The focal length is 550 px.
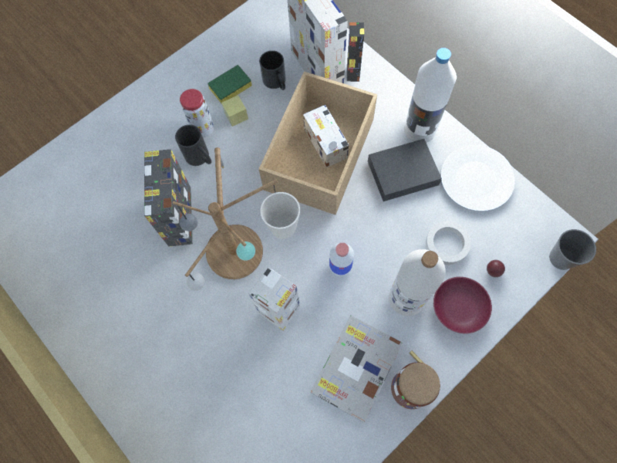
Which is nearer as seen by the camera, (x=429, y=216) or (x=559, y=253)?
(x=559, y=253)

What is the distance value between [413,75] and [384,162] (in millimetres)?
587

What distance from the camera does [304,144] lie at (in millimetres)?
1481

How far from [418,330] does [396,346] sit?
68 millimetres

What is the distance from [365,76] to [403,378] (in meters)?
0.853

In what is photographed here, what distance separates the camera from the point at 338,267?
1284 millimetres

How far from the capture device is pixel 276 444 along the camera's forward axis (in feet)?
4.004

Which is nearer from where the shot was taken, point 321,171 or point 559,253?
point 559,253

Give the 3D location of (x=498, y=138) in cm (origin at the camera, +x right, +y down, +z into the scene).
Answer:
(59.4, -29.1, 172.7)

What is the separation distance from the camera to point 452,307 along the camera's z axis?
131.5cm

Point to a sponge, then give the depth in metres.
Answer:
(230,84), 1.526 metres

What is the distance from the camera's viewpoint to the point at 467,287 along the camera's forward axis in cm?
132.3

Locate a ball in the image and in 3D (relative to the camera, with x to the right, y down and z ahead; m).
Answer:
(188,222), at (-0.264, -0.020, 1.218)

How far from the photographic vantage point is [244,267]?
1.352 m

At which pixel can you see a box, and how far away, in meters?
(318, 37), 1.323 meters

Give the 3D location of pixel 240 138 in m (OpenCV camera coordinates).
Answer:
(-0.185, -0.252, 1.496)

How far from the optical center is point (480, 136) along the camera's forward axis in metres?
1.792

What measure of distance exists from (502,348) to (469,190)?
3.151 feet

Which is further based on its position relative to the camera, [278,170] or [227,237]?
[278,170]

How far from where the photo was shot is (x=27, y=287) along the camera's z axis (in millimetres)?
1362
